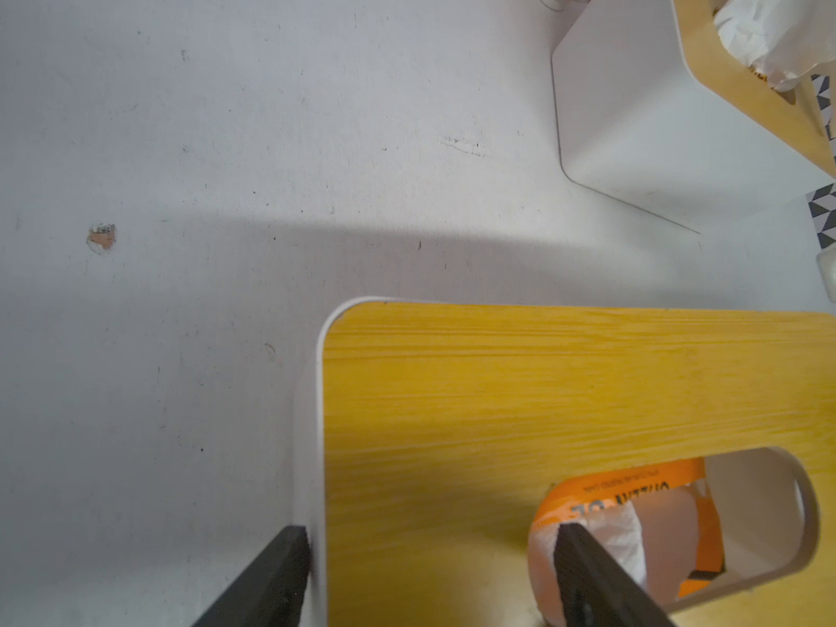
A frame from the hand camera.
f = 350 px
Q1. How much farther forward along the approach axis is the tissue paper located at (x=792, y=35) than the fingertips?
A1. 22.4 centimeters

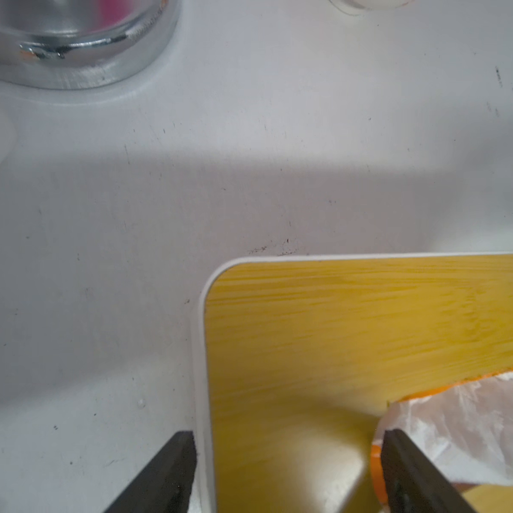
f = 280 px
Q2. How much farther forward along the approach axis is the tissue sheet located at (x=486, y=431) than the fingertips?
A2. 1.0 centimeters

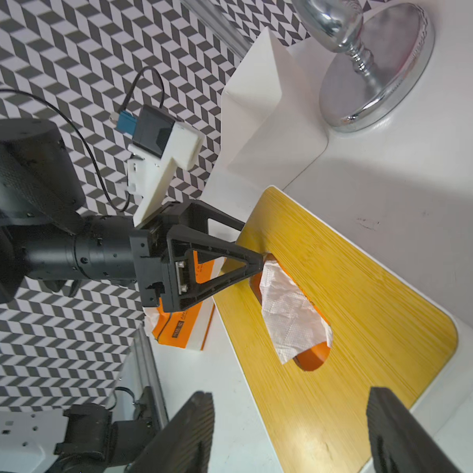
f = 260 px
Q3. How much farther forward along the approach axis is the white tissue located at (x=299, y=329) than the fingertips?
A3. 7.3 centimeters

